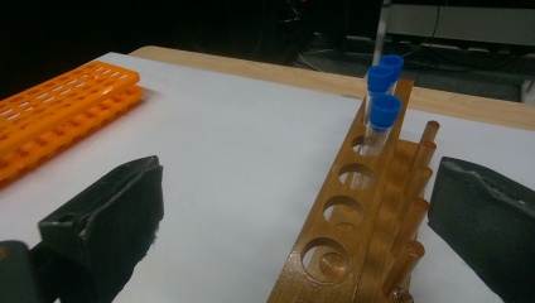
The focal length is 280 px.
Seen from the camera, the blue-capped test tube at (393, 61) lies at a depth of 7.9 in.
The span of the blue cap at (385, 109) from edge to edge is 0.6 in.
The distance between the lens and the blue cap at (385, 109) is 6.1 in.
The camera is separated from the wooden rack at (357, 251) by 5.3 in.
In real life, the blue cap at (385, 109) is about 0.8 in long.
